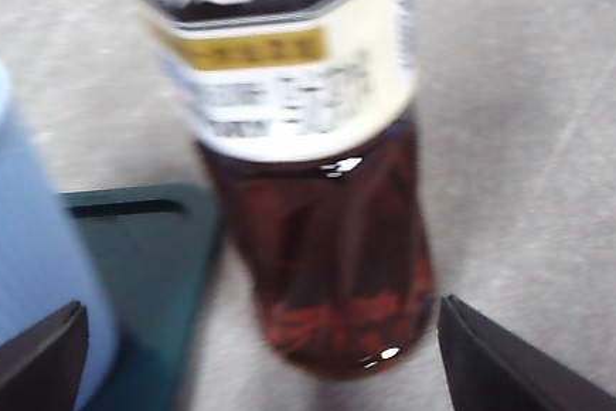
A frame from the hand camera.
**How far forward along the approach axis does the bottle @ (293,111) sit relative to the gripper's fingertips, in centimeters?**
2.7 cm

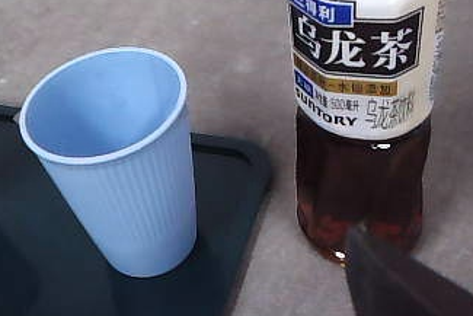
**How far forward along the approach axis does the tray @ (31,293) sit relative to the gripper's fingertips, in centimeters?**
19.6 cm

